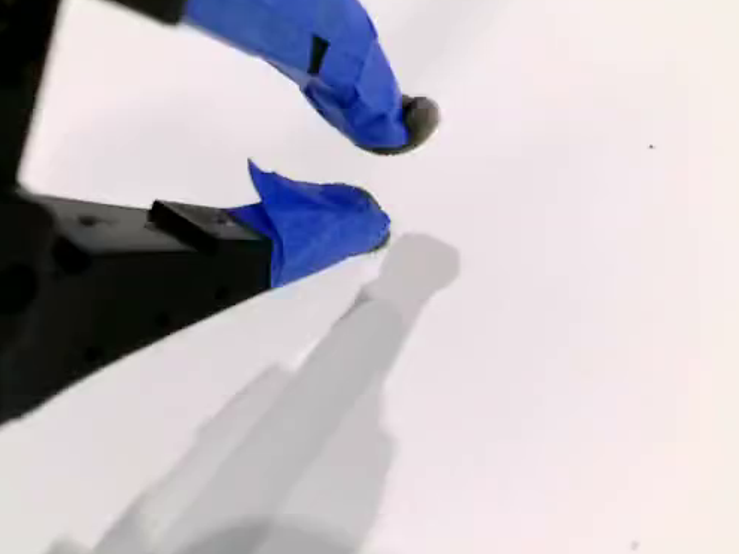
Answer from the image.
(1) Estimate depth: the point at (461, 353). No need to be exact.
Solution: 141 mm
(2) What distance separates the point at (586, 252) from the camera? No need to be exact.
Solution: 138 mm
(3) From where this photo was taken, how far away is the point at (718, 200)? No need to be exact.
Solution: 131 mm
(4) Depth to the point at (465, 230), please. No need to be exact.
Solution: 151 mm
